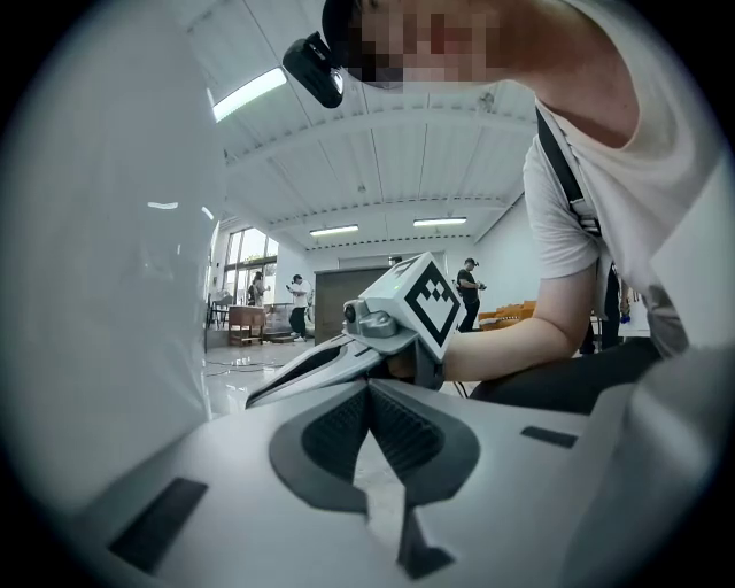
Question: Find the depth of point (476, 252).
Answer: approx. 453 cm

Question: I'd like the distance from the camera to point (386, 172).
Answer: approx. 257 cm

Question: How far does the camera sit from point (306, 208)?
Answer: approx. 349 cm

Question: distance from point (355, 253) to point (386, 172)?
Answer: approx. 257 cm

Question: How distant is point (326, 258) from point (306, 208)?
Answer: approx. 169 cm

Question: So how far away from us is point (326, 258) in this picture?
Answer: approx. 492 cm

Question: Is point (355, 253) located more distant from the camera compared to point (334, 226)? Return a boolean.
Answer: true

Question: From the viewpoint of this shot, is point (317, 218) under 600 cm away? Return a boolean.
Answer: true

